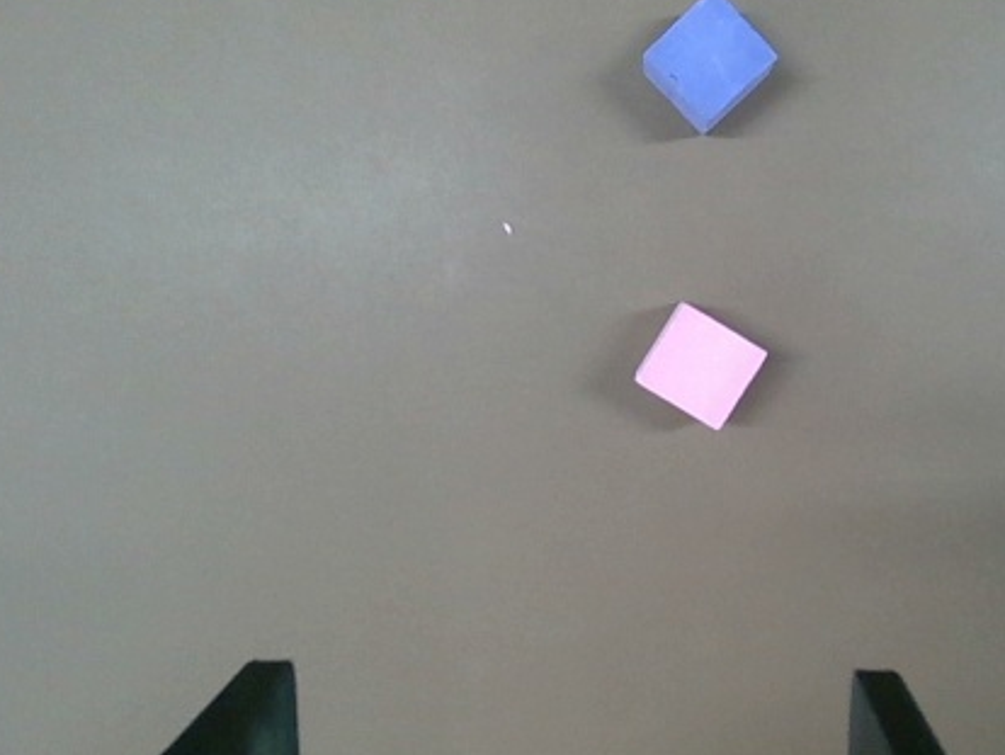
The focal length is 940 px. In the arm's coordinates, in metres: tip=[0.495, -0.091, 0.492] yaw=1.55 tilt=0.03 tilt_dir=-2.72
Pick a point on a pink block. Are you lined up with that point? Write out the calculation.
Pink block: pixel (700, 365)
Where the gripper would land: (629, 407)
Error right in the picture ≈ 0.046 m
Error up in the picture ≈ 0.033 m
Picture right, in the arm's axes = (cos(yaw), sin(yaw)) = (cos(1.55), sin(1.55)) = (0.021, 1.000)
Picture up, in the arm's axes = (-sin(yaw), cos(yaw)) = (-1.000, 0.021)
Move = error right * picture right + error up * picture up = 0.046 * (0.021, 1.000) + 0.033 * (-1.000, 0.021) = (-0.032, 0.047) m
Target = tip + move = (0.495, -0.091) + (-0.032, 0.047) = (0.463, -0.044) m
Distance to move = sqrt((-0.032)^2 + 0.047^2) = 0.057 m
Lined up (within 0.02 m)? 0.057 >= 0.02, so no
